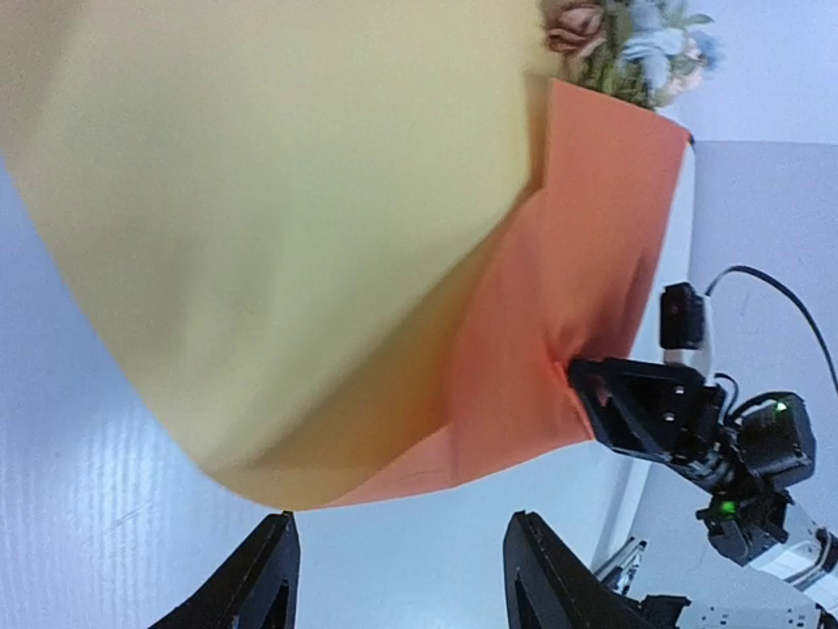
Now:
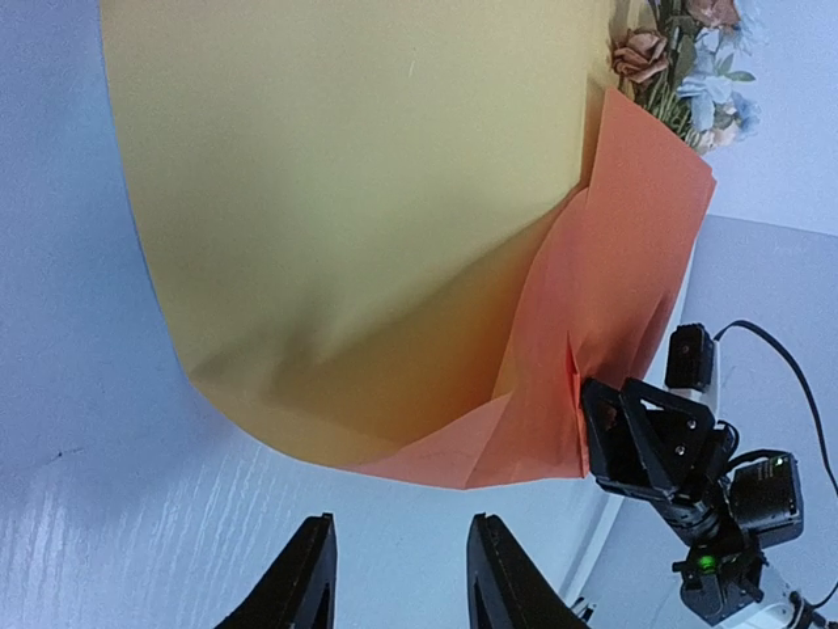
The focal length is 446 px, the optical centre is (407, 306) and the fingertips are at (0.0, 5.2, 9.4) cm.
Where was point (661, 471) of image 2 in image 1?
[651, 439]
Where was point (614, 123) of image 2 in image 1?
[561, 114]
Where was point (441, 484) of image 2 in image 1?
[429, 489]
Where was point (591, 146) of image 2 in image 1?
[537, 142]
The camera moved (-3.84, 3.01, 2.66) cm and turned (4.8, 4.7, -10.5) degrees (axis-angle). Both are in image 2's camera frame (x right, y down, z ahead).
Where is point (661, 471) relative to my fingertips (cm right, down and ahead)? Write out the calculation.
Match in image 1: (651, 439)
Lens distortion: too large to triangulate
Depth by eye: about 24.0 cm
Right of the camera: about 16.2 cm
Down from the camera: about 10.5 cm
From the fingertips = (right, down, depth) - fingertips = (16.2, 10.5, 24.0) - (0.0, 5.2, 9.4) = (16.2, 5.3, 14.6) cm
If I closed now, would that point be between the fingertips? no
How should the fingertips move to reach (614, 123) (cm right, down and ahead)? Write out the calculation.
Match in image 1: (561, 114)
Lens distortion: too large to triangulate
Depth by eye: about 25.2 cm
Right of the camera: about 13.4 cm
Down from the camera: about -11.8 cm
From the fingertips = (right, down, depth) - fingertips = (13.4, -11.8, 25.2) - (0.0, 5.2, 9.4) = (13.4, -17.0, 15.8) cm
If I closed now, would that point be between the fingertips? no
